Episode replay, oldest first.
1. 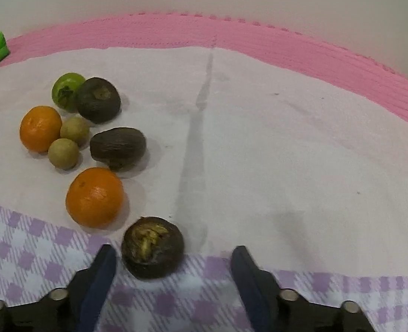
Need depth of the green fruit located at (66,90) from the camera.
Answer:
6.8 in
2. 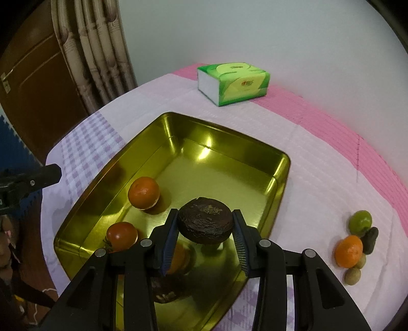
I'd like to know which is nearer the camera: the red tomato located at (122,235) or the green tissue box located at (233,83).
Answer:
The red tomato
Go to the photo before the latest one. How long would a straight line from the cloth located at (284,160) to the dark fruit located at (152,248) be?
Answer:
4.8 in
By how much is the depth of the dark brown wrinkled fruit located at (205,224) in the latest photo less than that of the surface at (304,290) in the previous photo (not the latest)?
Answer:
0.9 in
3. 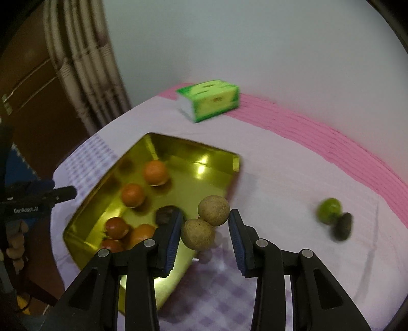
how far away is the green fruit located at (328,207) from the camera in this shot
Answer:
6.2 in
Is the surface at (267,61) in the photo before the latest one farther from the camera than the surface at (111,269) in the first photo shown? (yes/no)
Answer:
Yes
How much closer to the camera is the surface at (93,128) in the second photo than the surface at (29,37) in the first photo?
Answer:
2.1 in
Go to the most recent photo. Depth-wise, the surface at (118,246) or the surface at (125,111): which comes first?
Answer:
The surface at (118,246)
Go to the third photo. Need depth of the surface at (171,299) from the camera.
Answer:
5.4 in
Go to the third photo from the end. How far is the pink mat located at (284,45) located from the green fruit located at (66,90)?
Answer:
12.3 in
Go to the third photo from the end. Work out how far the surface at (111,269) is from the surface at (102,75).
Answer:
8.5 in
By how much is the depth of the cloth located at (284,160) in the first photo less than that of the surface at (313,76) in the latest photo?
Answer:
3.3 in
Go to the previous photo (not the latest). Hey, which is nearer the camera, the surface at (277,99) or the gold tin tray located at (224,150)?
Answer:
The gold tin tray located at (224,150)
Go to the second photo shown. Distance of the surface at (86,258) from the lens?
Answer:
5.3 in
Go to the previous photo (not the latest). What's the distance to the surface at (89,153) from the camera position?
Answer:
9.4 in
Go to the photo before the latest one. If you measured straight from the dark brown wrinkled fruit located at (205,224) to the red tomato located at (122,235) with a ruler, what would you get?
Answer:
3.7 in
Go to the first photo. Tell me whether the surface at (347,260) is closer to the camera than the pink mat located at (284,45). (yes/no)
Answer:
Yes
